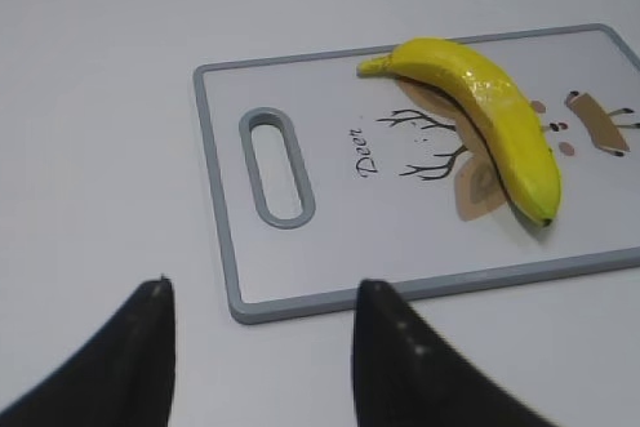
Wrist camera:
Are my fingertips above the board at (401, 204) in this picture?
No.
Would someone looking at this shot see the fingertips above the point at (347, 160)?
No.
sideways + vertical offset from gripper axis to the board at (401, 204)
Move the gripper 9.6 centimetres to the right and 10.2 centimetres down.
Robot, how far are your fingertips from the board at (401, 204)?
Distance is 31.6 centimetres.
